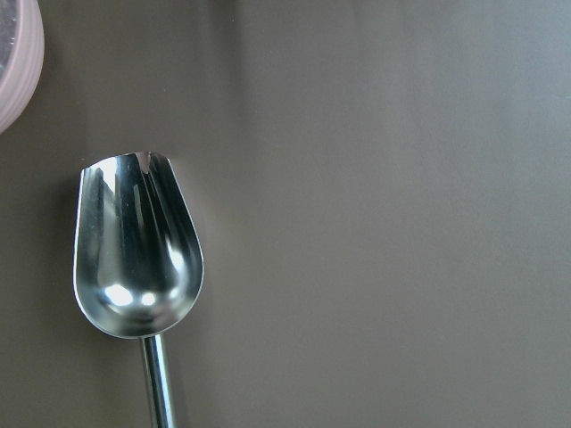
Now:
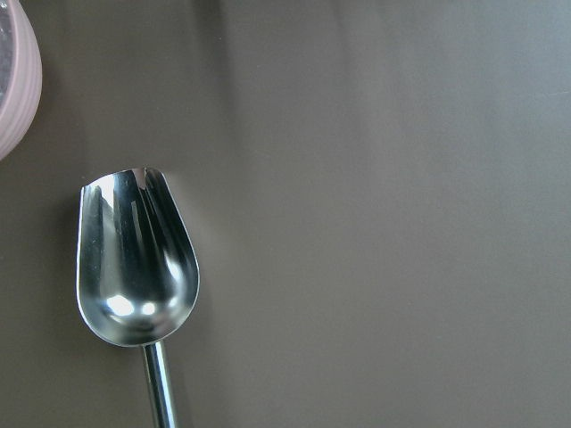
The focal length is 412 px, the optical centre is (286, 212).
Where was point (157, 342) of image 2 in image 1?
[157, 335]
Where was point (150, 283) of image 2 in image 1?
[150, 273]
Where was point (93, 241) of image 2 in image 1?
[92, 226]
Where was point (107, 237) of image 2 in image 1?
[107, 223]
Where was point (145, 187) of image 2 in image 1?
[149, 172]
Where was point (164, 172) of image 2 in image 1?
[169, 157]
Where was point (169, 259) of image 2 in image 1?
[171, 248]
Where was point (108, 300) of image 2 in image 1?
[106, 289]
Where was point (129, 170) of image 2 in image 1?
[132, 154]
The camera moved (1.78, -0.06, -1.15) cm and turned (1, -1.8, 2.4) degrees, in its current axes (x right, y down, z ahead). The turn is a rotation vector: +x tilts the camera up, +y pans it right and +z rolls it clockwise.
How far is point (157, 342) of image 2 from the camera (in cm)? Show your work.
In image 1: (157, 335)
Lens distortion: small
Without the rotation = (157, 335) rotated by (-1, 1.8, -2.4) degrees = (176, 347)
Shift in x = 176 - 157 = 19 px
Pixels from centre = 176 - 286 = -110 px
Depth = (focal length * move right - pixels from centre * move ahead) / shift = (412 * 1.78 - (-110) * (-1.15)) / 19 = (733.36 - 126.5) / 19 = 606.86 / 19 = 31.9 cm
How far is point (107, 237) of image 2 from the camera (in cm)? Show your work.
In image 1: (107, 223)
Lens distortion: small
Without the rotation = (107, 223) rotated by (-1, 1.8, -2.4) degrees = (123, 237)
Shift in x = 123 - 107 = 16 px
Pixels from centre = 123 - 286 = -163 px
Depth = (focal length * move right - pixels from centre * move ahead) / shift = (412 * 1.78 - (-163) * (-1.15)) / 16 = (733.36 - 187.45) / 16 = 545.91 / 16 = 34.1 cm
